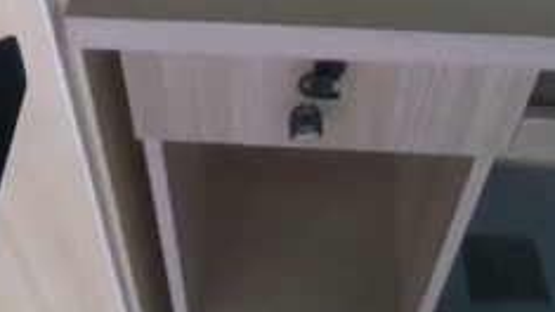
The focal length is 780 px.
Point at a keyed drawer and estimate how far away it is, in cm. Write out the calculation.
Location: (435, 109)
Opposite edges: (129, 96), (521, 112)
Size in the image = √((521 − 129)² + (112 − 96)²) = 392 px
Actual size ≈ 28.9 cm
Distance from the camera = focal length × actual size / size in the image = 780 × 28.9 / 392 = 57.5 cm
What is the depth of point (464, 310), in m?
1.088
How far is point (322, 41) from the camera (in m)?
0.503
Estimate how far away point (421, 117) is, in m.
0.579
